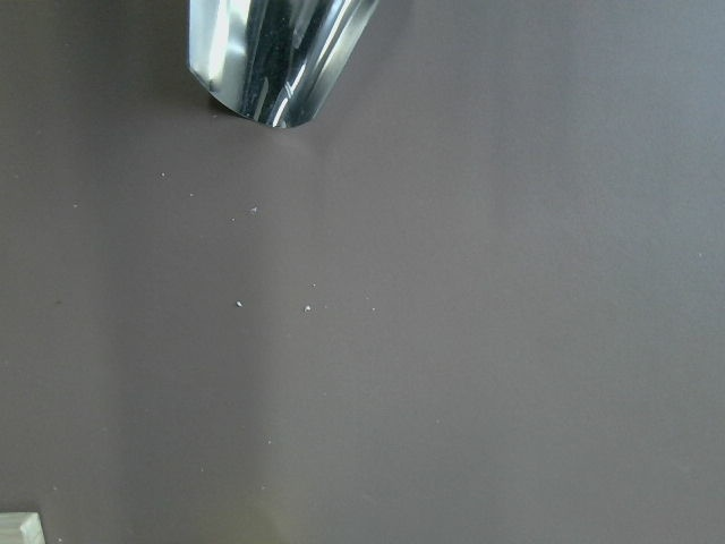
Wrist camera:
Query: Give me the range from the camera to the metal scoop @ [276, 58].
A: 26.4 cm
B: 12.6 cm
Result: A: 26.4 cm
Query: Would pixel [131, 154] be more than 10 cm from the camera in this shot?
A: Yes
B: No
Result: A: Yes
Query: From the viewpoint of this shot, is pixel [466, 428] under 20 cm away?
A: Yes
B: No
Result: B: No
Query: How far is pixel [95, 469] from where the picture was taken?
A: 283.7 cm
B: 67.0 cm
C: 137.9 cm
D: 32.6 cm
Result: D: 32.6 cm
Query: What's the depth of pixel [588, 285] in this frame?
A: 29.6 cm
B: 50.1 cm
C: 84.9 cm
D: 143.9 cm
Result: A: 29.6 cm
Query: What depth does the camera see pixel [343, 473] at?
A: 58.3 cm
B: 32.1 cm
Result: B: 32.1 cm
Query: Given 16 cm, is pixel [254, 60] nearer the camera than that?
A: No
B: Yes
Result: A: No
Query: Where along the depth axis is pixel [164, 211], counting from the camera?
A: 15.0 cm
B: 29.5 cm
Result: B: 29.5 cm
